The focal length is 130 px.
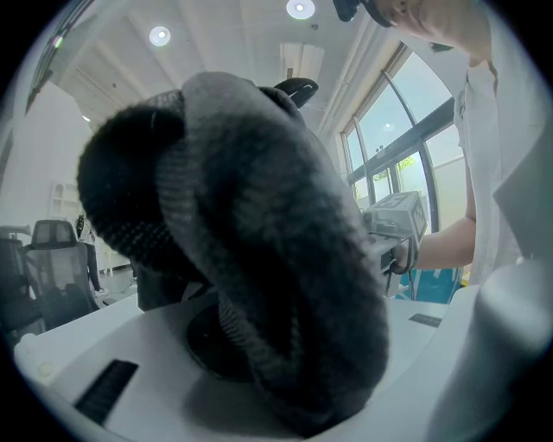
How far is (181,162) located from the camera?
10.4cm

